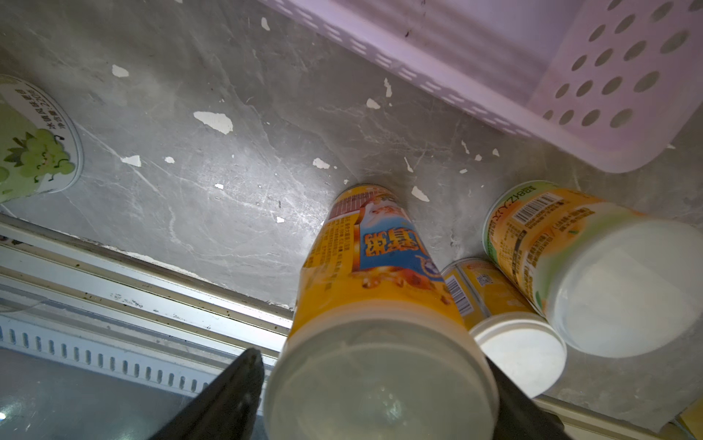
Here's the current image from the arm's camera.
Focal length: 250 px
Input: How far laterally do the gripper fingers have to travel to be aligned with the basket located at (593, 79)?
Output: Right 13.1 cm
Input: How should I move — left/right, up/down — so the gripper aims at the tall jar located at (365, 262)?
Output: Right 0.2 cm, then up 3.5 cm
Input: Would you say the end effector should go up or down, in its camera view, to point directly at the basket located at (593, 79)?
Output: Up
Input: Would the hand remain short of the tall jar located at (365, 262) following a 3 cm forward move along its axis?
Output: No
